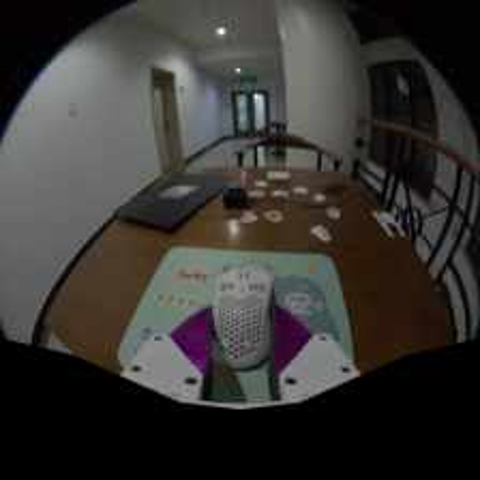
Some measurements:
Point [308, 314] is 0.000 metres above the table.
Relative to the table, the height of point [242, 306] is 0.071 metres.
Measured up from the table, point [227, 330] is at 0.060 metres.
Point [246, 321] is 0.065 metres above the table.
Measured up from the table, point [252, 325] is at 0.063 metres.
